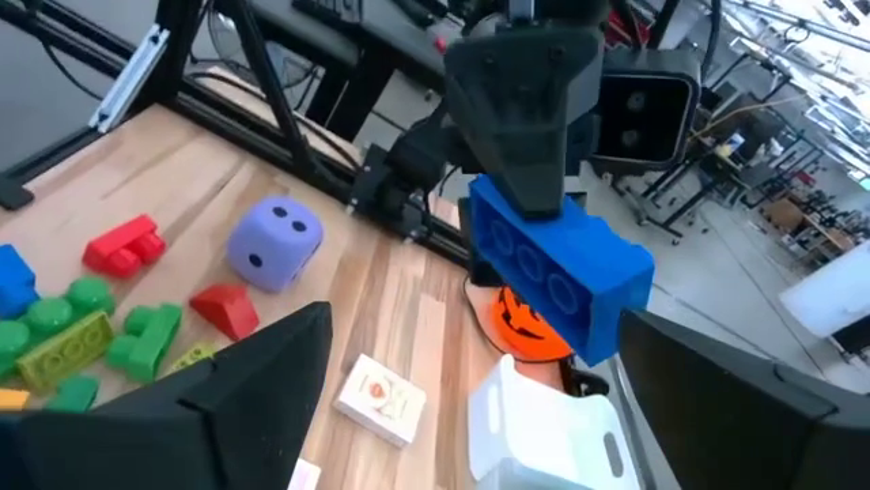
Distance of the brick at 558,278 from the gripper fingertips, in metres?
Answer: 0.025
